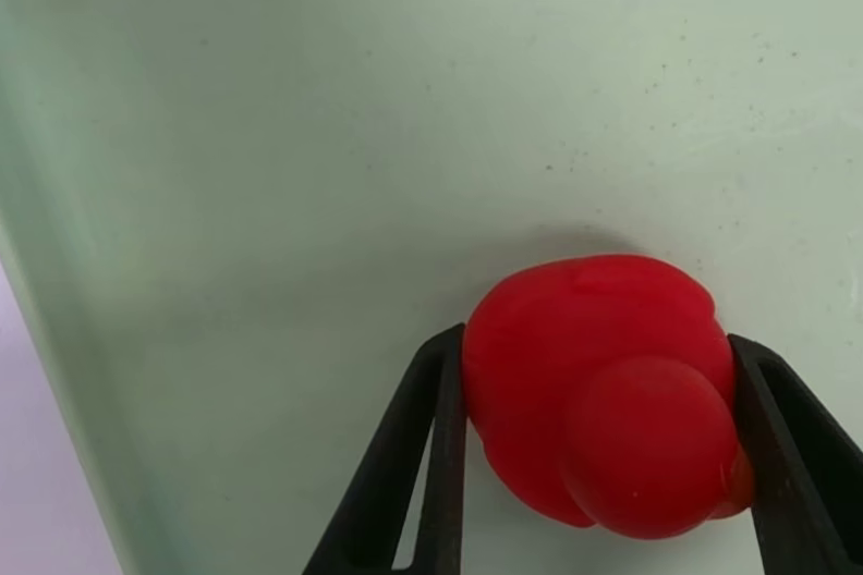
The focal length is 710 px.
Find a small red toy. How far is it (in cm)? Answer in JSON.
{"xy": [605, 394], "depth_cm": 10.7}
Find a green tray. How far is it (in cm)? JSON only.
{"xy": [823, 144], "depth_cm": 12.1}
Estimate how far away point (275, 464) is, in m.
0.136
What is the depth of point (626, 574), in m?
0.141
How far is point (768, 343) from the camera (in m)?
0.129
